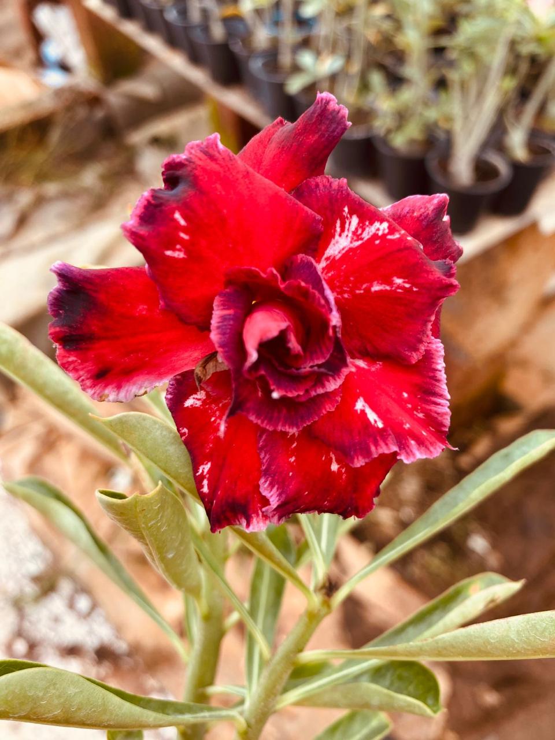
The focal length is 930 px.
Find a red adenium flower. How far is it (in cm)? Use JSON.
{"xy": [274, 324], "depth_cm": 15.5}
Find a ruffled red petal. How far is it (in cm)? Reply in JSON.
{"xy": [214, 227], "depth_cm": 15.8}
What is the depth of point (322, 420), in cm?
16.3
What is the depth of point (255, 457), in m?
0.165
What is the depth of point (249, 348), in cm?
15.2
